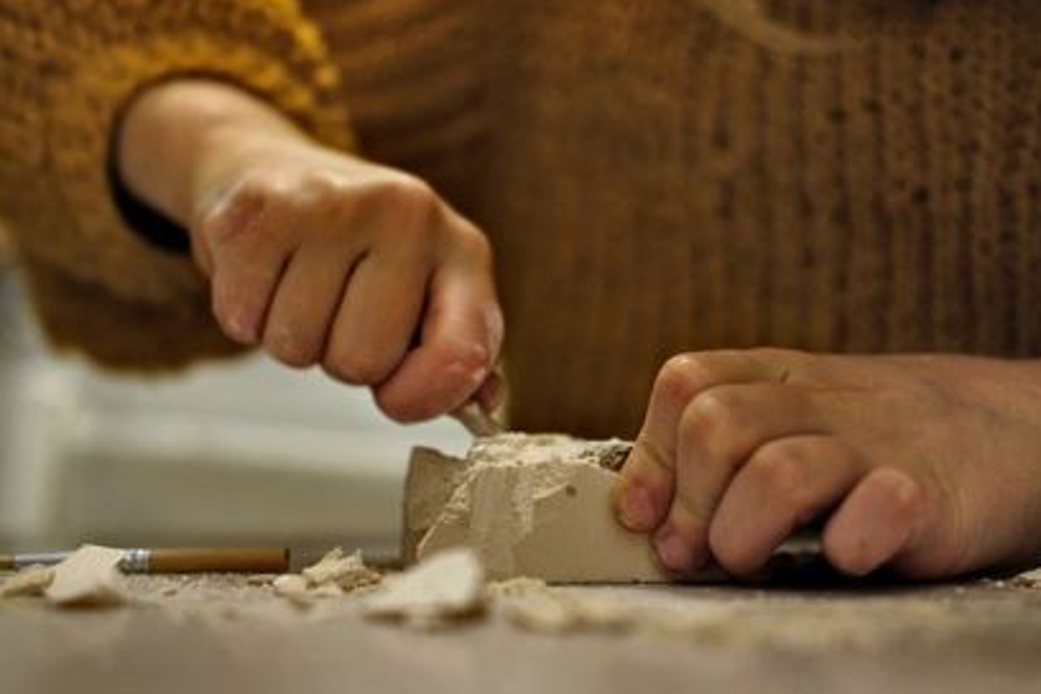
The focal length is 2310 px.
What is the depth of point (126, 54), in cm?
87.9
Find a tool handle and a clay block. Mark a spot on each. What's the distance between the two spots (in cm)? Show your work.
Tool handle: at (218, 560), depth ≈ 64.8 cm
Clay block: at (526, 509), depth ≈ 61.8 cm
Difference across the image ≈ 8.8 cm
Depth difference = 64.8 - 61.8 = 3.0 cm
Distance = √(difference across the image² + depth difference²) = √(8.8² + 3.0²) = 9.3 cm
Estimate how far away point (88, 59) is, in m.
0.88
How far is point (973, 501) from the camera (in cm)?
60.4
